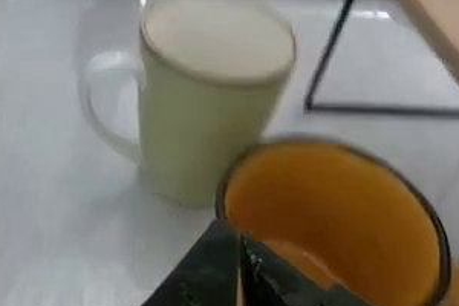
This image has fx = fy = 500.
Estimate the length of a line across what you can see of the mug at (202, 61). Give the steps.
Real size ≈ 12.8 cm
Edges: (130, 158), (246, 3)
Size in the image = √((246 - 130)² + (158 - 3)²) = 194 px
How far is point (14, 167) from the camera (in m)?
0.35
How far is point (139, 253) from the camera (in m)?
0.32
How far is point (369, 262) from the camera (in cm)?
27.6
